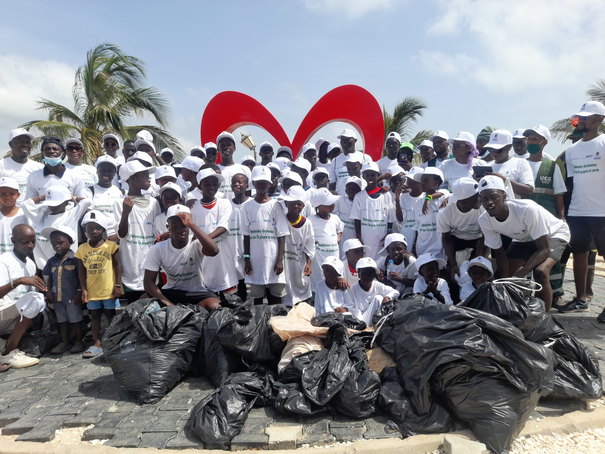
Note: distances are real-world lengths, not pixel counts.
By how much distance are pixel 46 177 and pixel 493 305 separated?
17.8 feet

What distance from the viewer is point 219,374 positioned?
3508mm

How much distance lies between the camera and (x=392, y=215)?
5.59 metres

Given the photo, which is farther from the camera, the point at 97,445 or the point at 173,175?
the point at 173,175

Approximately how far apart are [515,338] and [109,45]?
52.8 ft

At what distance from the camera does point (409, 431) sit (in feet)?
9.18

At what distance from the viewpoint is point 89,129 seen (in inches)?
533

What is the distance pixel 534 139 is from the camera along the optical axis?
5.32 metres

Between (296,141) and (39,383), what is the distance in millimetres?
7068

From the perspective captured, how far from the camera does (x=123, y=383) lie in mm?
3414

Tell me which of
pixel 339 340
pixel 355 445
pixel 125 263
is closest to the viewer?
pixel 355 445

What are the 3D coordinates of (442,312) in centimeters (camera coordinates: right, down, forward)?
(101, 62, 298)

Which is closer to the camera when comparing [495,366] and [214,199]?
[495,366]

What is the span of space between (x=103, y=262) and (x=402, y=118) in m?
16.0

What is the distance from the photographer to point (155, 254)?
4.28 meters

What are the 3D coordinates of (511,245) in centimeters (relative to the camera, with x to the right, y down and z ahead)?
(233, 20, 462)

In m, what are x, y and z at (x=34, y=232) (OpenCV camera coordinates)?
(-2.95, 0.06, 4.55)

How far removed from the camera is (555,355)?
3.08 metres

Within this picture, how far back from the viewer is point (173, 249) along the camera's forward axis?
14.2ft

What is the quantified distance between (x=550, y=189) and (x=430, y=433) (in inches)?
151

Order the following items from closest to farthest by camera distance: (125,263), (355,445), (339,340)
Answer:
1. (355,445)
2. (339,340)
3. (125,263)

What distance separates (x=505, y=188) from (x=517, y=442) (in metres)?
2.72

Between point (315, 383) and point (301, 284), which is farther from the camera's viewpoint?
point (301, 284)
